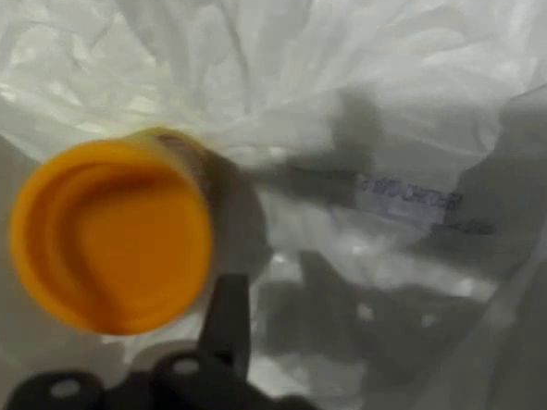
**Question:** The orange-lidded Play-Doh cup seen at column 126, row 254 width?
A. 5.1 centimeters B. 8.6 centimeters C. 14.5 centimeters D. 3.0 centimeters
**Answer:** A. 5.1 centimeters

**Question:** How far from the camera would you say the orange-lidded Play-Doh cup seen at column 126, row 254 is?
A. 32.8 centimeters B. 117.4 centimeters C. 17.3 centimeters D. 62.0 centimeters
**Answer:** C. 17.3 centimeters

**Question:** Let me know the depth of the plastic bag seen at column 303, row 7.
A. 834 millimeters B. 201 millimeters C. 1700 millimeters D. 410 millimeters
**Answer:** B. 201 millimeters

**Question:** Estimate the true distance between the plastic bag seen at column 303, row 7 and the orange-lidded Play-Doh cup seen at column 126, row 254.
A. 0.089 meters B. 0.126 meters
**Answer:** A. 0.089 meters

